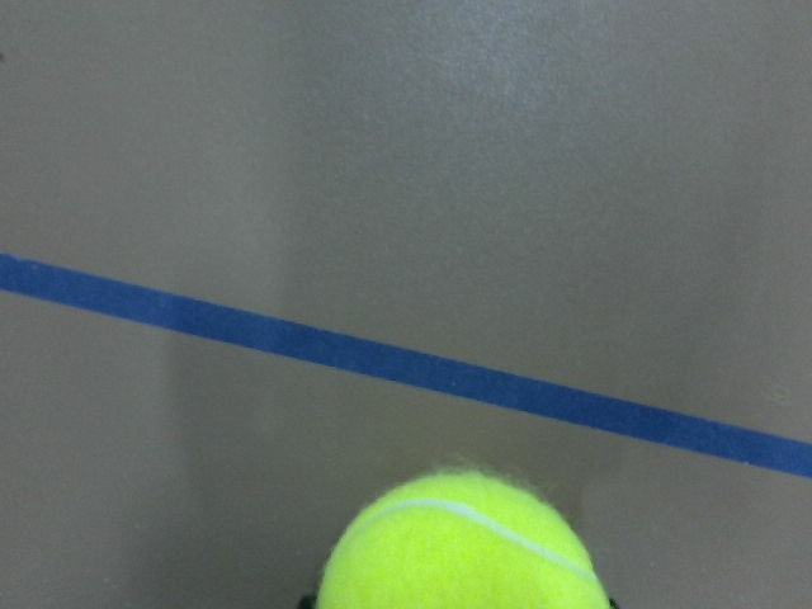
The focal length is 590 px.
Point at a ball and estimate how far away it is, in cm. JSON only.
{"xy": [454, 539], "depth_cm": 13.6}
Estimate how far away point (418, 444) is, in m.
0.170
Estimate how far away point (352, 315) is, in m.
0.167
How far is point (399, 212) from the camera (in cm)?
16.6
